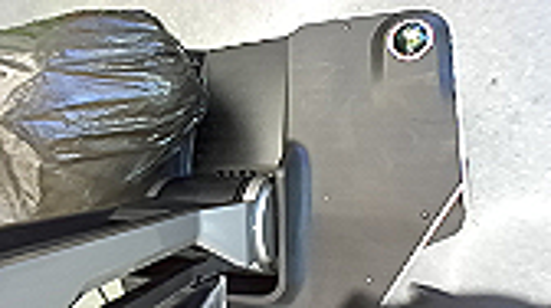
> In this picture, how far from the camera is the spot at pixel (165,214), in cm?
about 24.5 centimeters
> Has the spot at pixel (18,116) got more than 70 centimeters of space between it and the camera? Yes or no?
no
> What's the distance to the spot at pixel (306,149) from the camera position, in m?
about 0.405 meters
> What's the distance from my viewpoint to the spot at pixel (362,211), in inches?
about 14.9 inches
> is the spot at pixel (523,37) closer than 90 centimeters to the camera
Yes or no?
yes
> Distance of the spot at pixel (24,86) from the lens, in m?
about 0.314 meters
